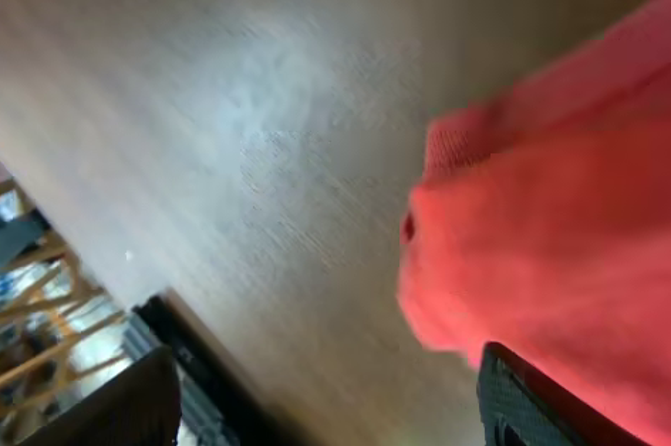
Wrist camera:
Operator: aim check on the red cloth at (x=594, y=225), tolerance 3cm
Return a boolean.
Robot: False
